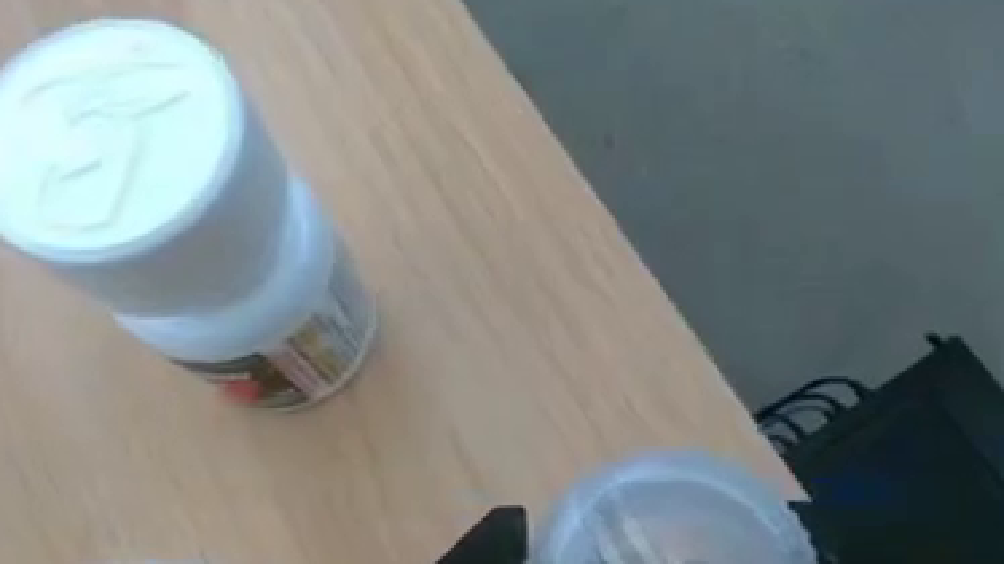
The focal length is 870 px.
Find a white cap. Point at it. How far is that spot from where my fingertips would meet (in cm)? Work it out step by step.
Where the fingertips would meet: pixel (666, 554), depth: about 10.9 cm
White cap: pixel (122, 157), depth: about 10.2 cm
Ahead = object depth - fingertip depth = 10.2 - 10.9 = -0.7 cm
Right of the fingertips: about -6.5 cm
Down from the fingertips: about -4.8 cm
Total distance = sqrt(ahead^2 + right^2 + down^2) = sqrt((-0.7)^2 + (-6.5)^2 + (-4.8)^2) = 8.1 cm
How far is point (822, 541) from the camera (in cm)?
9.5
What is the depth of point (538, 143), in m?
0.17
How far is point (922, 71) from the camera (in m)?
1.06
